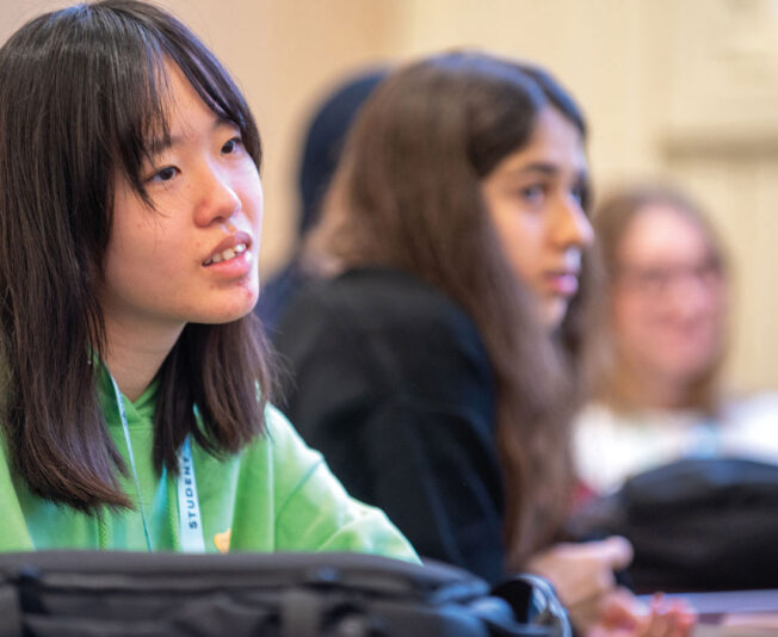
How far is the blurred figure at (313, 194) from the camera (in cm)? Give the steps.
Opposite edges: (370, 70), (267, 332)
Real size ≈ 35.8 cm
Apparent size = √((370 - 267)² + (332 - 70)²) = 282 px
Focal length ≈ 3630 px
Depth = focal length · real size / apparent size = 3630 · 35.8 / 282 = 460.8 cm
